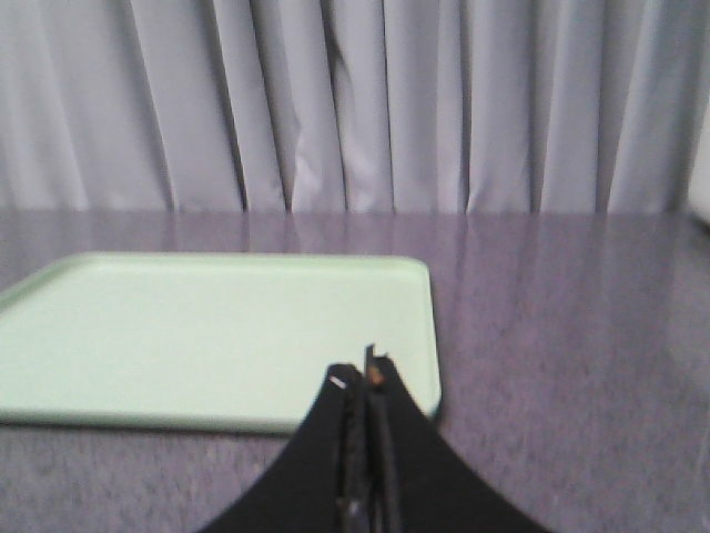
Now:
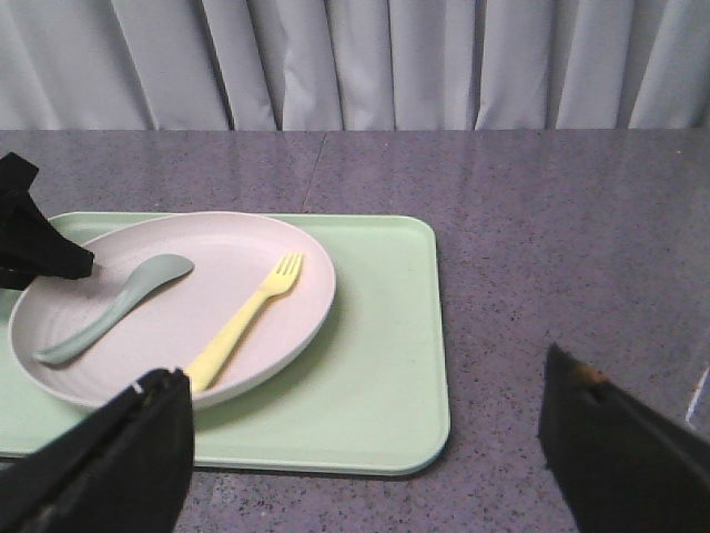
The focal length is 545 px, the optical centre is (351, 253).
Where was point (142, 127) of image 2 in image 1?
[163, 207]
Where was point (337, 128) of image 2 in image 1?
[341, 210]
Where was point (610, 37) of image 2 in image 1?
[582, 130]
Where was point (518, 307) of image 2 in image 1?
[508, 325]
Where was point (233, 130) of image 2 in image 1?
[246, 211]
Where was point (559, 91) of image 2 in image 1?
[541, 178]
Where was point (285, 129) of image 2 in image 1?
[294, 210]
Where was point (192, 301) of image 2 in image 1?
[199, 316]
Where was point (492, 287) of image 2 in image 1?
[483, 311]
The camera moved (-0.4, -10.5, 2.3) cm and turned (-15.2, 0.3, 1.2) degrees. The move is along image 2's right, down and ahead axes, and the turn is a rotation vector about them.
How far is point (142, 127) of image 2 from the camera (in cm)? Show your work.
Same point in image 1: (163, 207)
Lens distortion: small
Corrected for the turn = (163, 207) rotated by (15.2, -0.3, -1.2) degrees = (146, 59)
Disparity in y = 59 - 127 = -68 px
Pixels from centre = 59 - 253 = -194 px
Depth = (focal length · move down - pixels from centre · move ahead) / disparity = (545 · (-10.5) - (-194) · 2.3) / (-68) = (-5722.5 - (-446.2)) / (-68) = -5276.3 / (-68) = 77.6 cm
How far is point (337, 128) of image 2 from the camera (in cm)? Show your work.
Same point in image 1: (341, 210)
Lens distortion: small
Corrected for the turn = (341, 210) rotated by (15.2, -0.3, -1.2) degrees = (335, 58)
Disparity in y = 58 - 128 = -70 px
Pixels from centre = 58 - 253 = -195 px
Depth = (focal length · move down - pixels from centre · move ahead) / disparity = (545 · (-10.5) - (-195) · 2.3) / (-70) = (-5722.5 - (-448.5)) / (-70) = -5274 / (-70) = 75.3 cm
